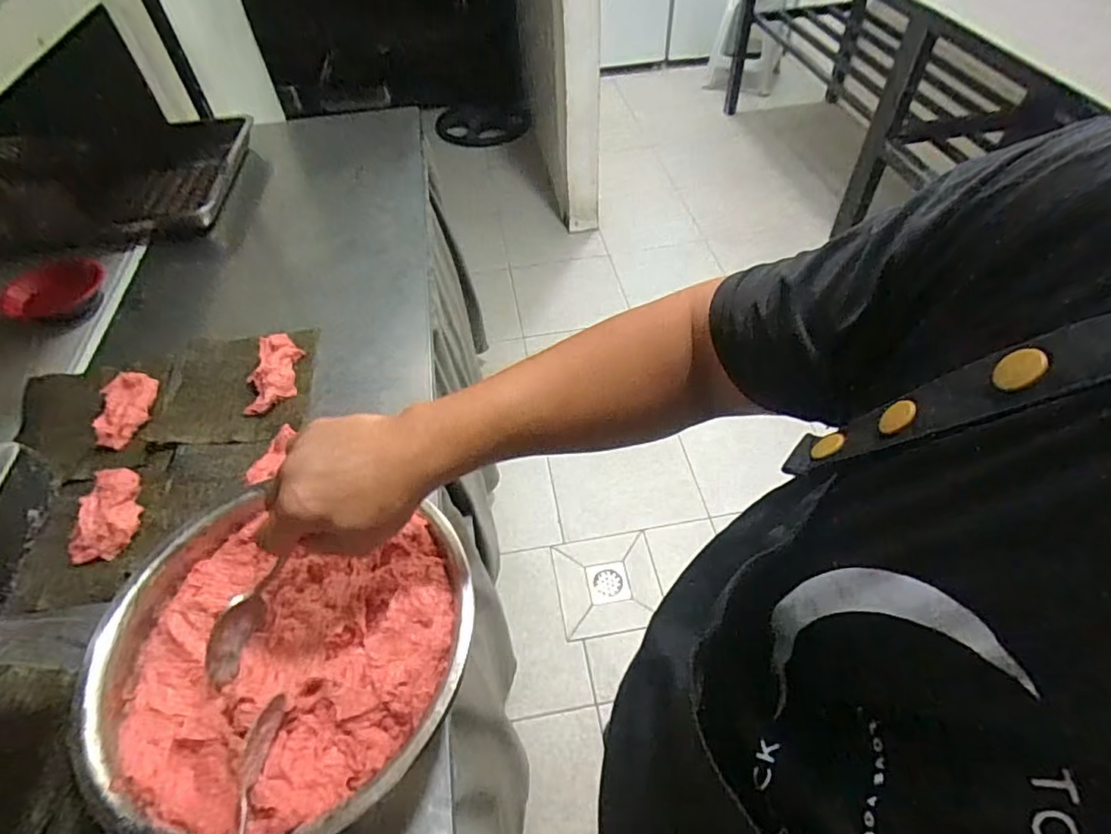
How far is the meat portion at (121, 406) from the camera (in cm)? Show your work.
Edges: (136, 371), (110, 449)
Physical span ~ 10.6 cm
Apparent span = sqrt((136 - 110)**2 + (449 - 371)**2) = 82 px
Focal length ~ 580 px
Distance from the camera = focal length * physical span / apparent span = 580 * 10.6 / 82 = 75.0 cm
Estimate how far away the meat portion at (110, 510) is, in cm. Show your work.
Edges: (120, 467), (98, 560)
Physical span ~ 10.6 cm
Apparent span = sqrt((120 - 98)**2 + (560 - 467)**2) = 96 px
Distance from the camera = focal length * physical span / apparent span = 580 * 10.6 / 96 = 64.0 cm
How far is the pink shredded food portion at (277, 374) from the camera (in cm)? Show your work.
Edges: (279, 333), (263, 415)
Physical span ~ 11.1 cm
Apparent span = sqrt((279 - 263)**2 + (415 - 333)**2) = 84 px
Distance from the camera = focal length * physical span / apparent span = 580 * 11.1 / 84 = 76.6 cm
